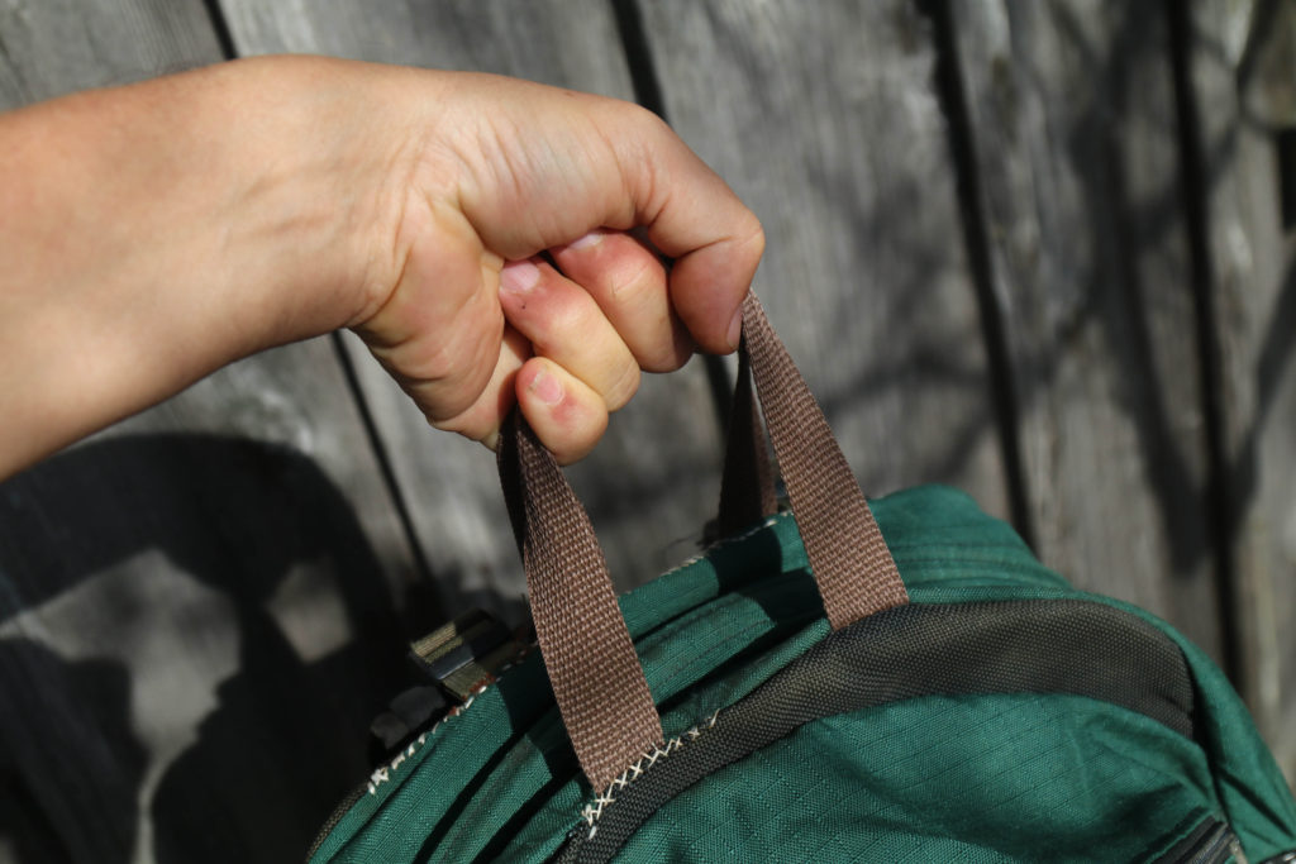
Q1. How far does the surface at (430, 280) lie from the point of view of this shot (inches)? A rough figure will do.
A1. About 11 inches.

Q2. How far does the second brown strap at (577, 612) lie from the point of view of this shot (inches)? A rough figure will do.
A2. Somewhere near 11 inches.

Q3. please estimate depth for the surface at (77, 406)
Answer in inches. A rough figure will do.
A3. I'd estimate 9 inches.

Q4. How far into the scene is the surface at (479, 333), counting from the camera (inches)? A rough figure will do.
A4. Looks like 12 inches.

Q5. Tell me the distance between the camera and the surface at (66, 319). Answer in inches. A rough figure will do.
A5. That's 9 inches.

Q6. How far do you reckon the second brown strap at (577, 612) is from the surface at (479, 333) (inches)? A rough figure will do.
A6. They're about 3 inches apart.

Q7. Could you tell me how far apart the surface at (430, 280) and the surface at (66, 319) really are (inches)? A rough figure will do.
A7. Roughly 3 inches.

